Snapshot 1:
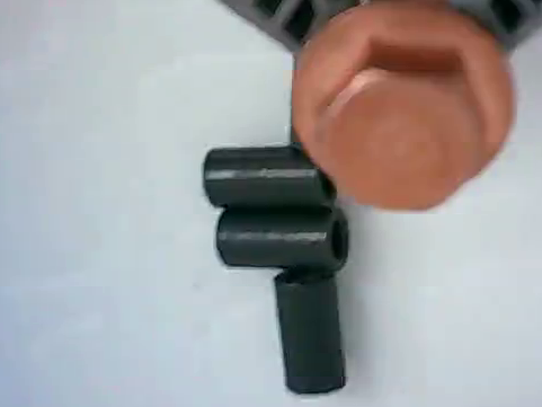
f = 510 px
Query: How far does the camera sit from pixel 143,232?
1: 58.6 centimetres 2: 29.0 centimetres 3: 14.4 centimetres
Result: 2
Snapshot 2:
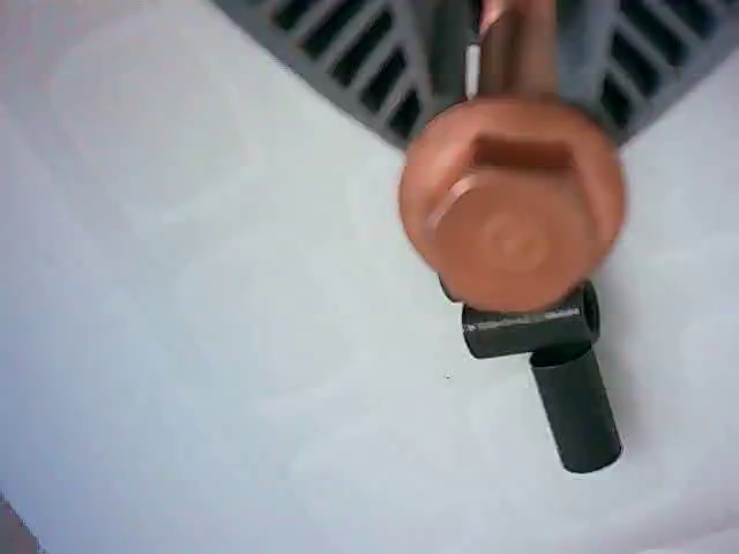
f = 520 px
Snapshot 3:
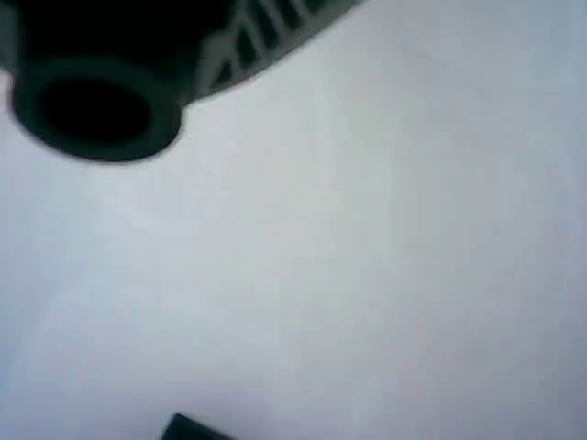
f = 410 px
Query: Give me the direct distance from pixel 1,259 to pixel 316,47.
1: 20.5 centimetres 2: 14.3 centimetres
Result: 1
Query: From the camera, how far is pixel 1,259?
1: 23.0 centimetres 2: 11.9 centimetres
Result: 1
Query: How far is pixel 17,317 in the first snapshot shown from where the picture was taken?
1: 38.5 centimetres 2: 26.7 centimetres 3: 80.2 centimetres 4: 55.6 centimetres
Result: 2
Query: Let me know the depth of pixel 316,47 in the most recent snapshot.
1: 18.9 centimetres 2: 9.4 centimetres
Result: 1
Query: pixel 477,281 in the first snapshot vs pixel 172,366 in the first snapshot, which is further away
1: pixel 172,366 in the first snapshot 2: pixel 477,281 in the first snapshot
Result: 2
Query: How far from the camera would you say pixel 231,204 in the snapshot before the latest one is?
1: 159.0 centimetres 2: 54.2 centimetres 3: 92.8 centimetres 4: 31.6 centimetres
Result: 4
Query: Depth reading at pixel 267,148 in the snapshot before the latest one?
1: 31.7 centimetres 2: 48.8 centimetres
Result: 1
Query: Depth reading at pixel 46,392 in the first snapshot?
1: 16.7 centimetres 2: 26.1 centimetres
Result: 2
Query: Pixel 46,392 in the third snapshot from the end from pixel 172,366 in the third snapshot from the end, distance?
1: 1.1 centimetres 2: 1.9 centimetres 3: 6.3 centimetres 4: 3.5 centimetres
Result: 3
